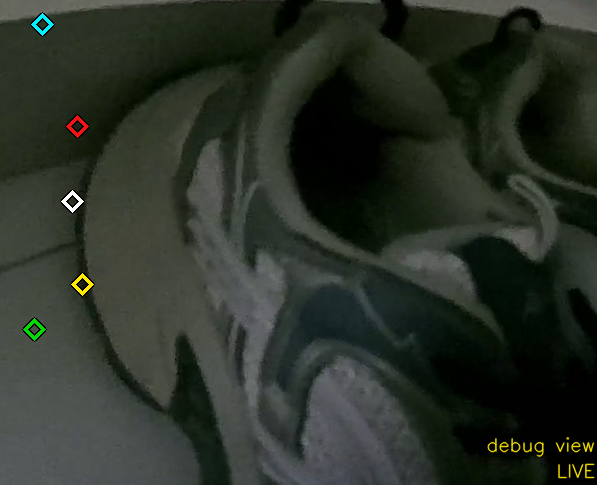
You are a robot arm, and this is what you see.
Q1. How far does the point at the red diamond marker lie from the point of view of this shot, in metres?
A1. 0.212 m

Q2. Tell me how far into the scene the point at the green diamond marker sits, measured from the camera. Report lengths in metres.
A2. 0.190 m

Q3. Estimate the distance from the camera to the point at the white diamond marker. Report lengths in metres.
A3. 0.222 m

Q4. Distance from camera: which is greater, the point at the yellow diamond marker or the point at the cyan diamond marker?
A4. the point at the yellow diamond marker

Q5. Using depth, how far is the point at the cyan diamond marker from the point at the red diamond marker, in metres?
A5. 0.060 m

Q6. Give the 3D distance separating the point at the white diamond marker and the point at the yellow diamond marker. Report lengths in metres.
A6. 0.036 m

